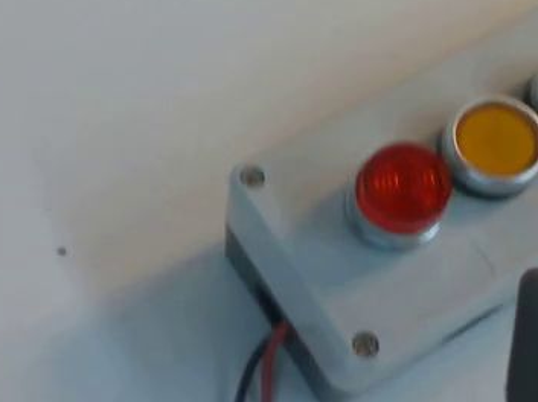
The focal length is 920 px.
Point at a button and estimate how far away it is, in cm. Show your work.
Location: (496, 142)
Opposite edges: (459, 181), (530, 110)
Span in pixels = √((530 − 459)² + (181 − 110)²) = 100 px
Physical span ≈ 2.9 cm
Depth = focal length × physical span ÷ span in pixels = 920 × 2.9 ÷ 100 = 26.7 cm
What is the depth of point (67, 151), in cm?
33.9
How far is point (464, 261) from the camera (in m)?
0.254
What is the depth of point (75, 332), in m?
0.309
